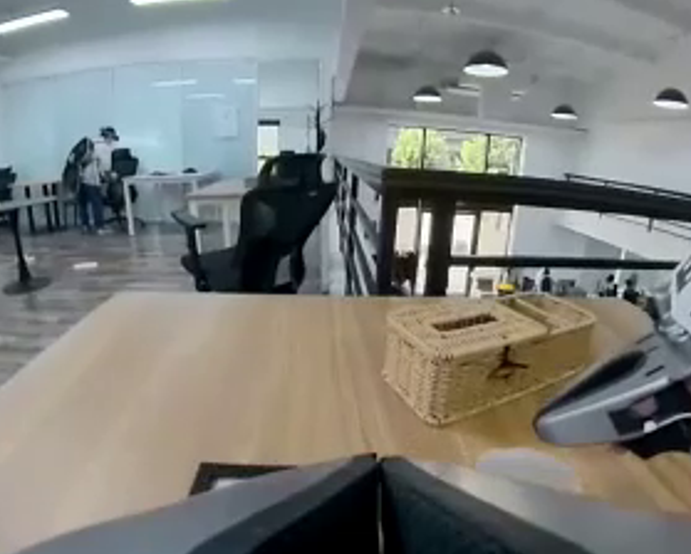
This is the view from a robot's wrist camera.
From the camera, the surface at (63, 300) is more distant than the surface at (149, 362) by 85 inches.
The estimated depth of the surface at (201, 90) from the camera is 203 inches.
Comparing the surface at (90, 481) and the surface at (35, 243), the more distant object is the surface at (35, 243).
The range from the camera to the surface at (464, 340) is 17 inches.
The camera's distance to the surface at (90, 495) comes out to 12 inches.
